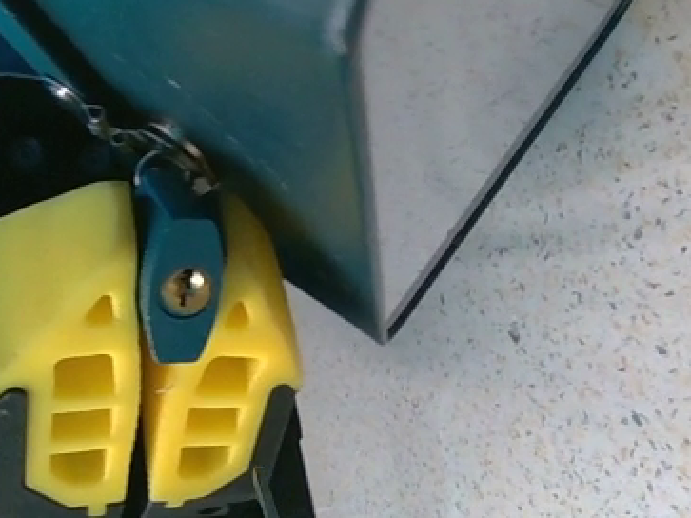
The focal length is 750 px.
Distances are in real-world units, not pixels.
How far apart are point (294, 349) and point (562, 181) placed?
0.155 meters

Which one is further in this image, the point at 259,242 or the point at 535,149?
the point at 535,149

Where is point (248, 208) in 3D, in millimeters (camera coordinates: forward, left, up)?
(140, 18, 9)

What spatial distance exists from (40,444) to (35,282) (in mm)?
30

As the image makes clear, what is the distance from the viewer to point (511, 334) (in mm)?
305

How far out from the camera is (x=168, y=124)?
0.423 ft

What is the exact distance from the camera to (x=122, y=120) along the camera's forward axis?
0.140 meters

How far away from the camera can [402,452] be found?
43.4cm

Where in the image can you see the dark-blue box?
[259, 39]

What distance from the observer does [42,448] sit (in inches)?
5.06

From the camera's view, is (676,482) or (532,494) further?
(532,494)

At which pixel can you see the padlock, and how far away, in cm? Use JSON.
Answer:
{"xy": [183, 275], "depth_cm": 11.6}

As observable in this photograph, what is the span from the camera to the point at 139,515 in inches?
6.32

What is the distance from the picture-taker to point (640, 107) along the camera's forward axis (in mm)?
224

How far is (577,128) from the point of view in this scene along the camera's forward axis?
25.2 centimetres

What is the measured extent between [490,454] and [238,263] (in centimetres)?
23.6

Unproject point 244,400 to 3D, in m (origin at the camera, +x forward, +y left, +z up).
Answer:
(0.138, 0.019, -0.027)

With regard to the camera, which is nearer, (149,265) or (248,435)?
(149,265)
